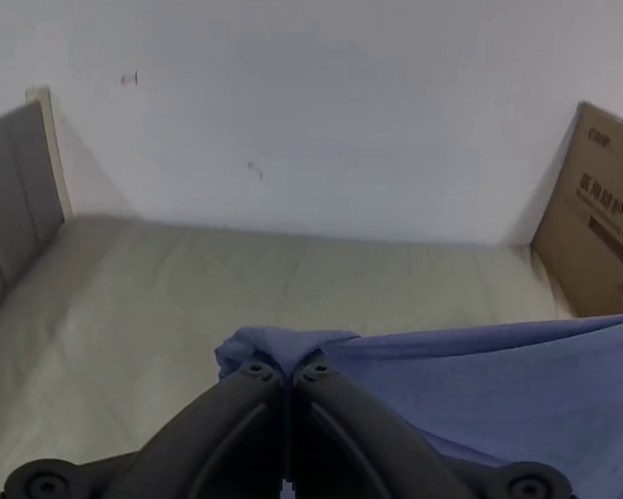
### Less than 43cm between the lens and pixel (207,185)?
Nope.

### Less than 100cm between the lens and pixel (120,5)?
Yep.

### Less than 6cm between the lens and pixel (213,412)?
Nope.

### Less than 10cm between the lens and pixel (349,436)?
Yep.

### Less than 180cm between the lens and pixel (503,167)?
Yep.

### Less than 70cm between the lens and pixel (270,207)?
Nope.

